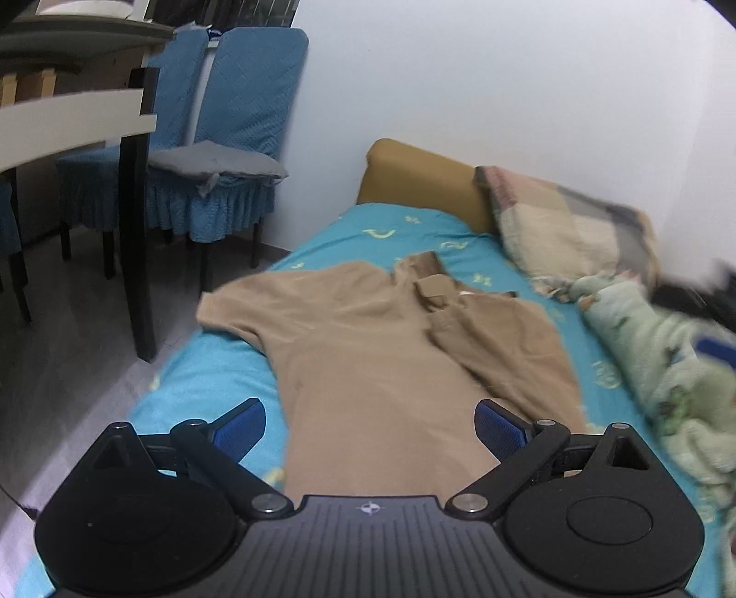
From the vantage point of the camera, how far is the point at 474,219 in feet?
3.003

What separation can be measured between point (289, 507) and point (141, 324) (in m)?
0.856

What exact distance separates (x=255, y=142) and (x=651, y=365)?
124.7 cm

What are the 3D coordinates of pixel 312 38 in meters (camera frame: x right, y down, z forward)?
(-0.203, -0.962, 0.858)

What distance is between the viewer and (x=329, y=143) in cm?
103.5

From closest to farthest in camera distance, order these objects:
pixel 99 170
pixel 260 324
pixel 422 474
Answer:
1. pixel 422 474
2. pixel 260 324
3. pixel 99 170

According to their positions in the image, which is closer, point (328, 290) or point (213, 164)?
point (328, 290)

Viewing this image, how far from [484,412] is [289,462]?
157 mm

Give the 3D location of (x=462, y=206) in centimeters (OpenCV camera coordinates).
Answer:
(26.0, -32.7, 91.3)

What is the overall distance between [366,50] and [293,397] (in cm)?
111.0

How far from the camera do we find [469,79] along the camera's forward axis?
2.786 ft

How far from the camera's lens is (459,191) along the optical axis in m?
0.905

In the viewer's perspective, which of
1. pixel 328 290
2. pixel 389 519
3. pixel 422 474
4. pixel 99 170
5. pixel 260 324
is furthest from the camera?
pixel 99 170

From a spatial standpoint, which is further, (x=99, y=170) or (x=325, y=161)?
(x=325, y=161)

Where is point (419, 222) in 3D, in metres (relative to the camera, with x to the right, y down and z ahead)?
(0.120, -0.246, 0.826)

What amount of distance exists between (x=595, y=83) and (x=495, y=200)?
0.634 m

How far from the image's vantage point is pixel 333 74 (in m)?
0.916

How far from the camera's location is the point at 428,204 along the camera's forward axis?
0.929 meters

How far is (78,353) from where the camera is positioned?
27.28 inches

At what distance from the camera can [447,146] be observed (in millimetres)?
967

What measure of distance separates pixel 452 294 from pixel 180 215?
2.380ft

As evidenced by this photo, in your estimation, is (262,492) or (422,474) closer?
(262,492)

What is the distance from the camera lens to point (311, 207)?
3.770 feet
